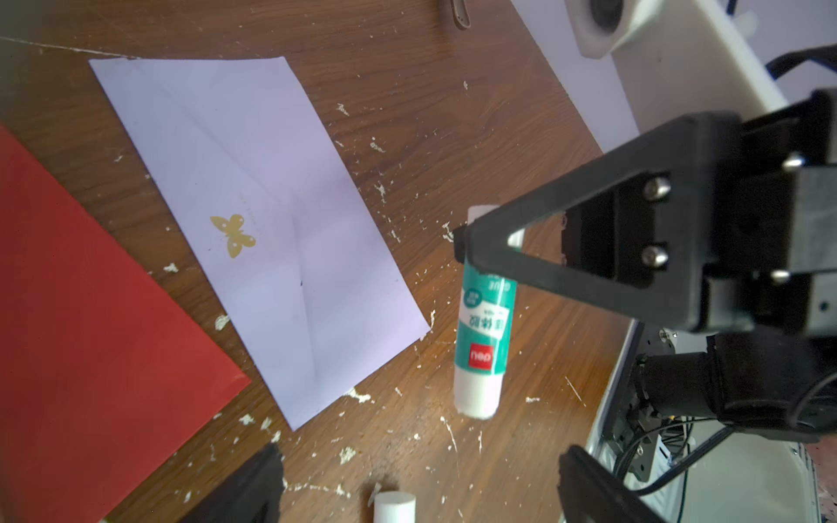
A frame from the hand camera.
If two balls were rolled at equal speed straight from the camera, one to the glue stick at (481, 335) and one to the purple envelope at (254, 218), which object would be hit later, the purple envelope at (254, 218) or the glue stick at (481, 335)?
The purple envelope.
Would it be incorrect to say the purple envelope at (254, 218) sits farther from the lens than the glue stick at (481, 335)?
No.
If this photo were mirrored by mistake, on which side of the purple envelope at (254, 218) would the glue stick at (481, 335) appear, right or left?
Left.
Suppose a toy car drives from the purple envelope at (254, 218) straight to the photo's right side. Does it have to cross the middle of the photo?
Yes.
